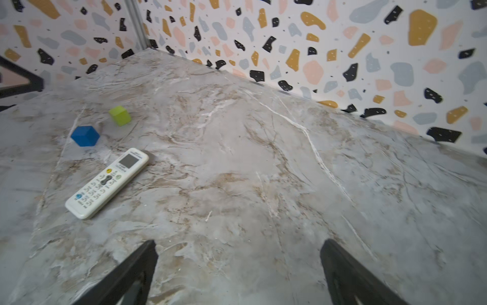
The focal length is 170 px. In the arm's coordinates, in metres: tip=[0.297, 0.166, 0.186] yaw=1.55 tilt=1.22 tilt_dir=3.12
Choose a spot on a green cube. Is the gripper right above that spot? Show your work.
Green cube: pixel (120, 116)
Going straight down, the gripper lands at: (237, 290)
Offset right in the picture ≈ -0.274 m
Offset up in the picture ≈ 0.303 m
Picture right, in the arm's axes = (cos(yaw), sin(yaw)) = (cos(1.55), sin(1.55)) = (0.021, 1.000)
Picture up, in the arm's axes = (-sin(yaw), cos(yaw)) = (-1.000, 0.021)
Move = offset right × picture right + offset up × picture up = -0.274 × (0.021, 1.000) + 0.303 × (-1.000, 0.021) = (-0.309, -0.268) m
New position = tip + move = (0.297, 0.166) + (-0.309, -0.268) = (-0.012, -0.102) m
Length of the move = √((-0.309)² + (-0.268)²) = 0.409 m
Lined up (within 0.02 m)? 0.409 ≥ 0.02, so no
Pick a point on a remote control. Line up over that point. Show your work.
Remote control: pixel (90, 198)
Going straight down, the gripper lands at: (237, 290)
Offset right in the picture ≈ -0.236 m
Offset up in the picture ≈ 0.109 m
Picture right, in the arm's axes = (cos(yaw), sin(yaw)) = (cos(1.55), sin(1.55)) = (0.021, 1.000)
Picture up, in the arm's axes = (-sin(yaw), cos(yaw)) = (-1.000, 0.021)
Move = offset right × picture right + offset up × picture up = -0.236 × (0.021, 1.000) + 0.109 × (-1.000, 0.021) = (-0.114, -0.234) m
New position = tip + move = (0.297, 0.166) + (-0.114, -0.234) = (0.183, -0.068) m
Length of the move = √((-0.114)² + (-0.234)²) = 0.260 m
Lined up before moving (within 0.02 m)? 0.260 ≥ 0.02, so no
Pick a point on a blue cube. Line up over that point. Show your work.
Blue cube: pixel (85, 136)
Going straight down, the gripper lands at: (237, 290)
Offset right in the picture ≈ -0.315 m
Offset up in the picture ≈ 0.237 m
Picture right, in the arm's axes = (cos(yaw), sin(yaw)) = (cos(1.55), sin(1.55)) = (0.021, 1.000)
Picture up, in the arm's axes = (-sin(yaw), cos(yaw)) = (-1.000, 0.021)
Move = offset right × picture right + offset up × picture up = -0.315 × (0.021, 1.000) + 0.237 × (-1.000, 0.021) = (-0.244, -0.310) m
New position = tip + move = (0.297, 0.166) + (-0.244, -0.310) = (0.053, -0.144) m
Length of the move = √((-0.244)² + (-0.310)²) = 0.395 m
Lined up before moving (within 0.02 m)? 0.395 ≥ 0.02, so no
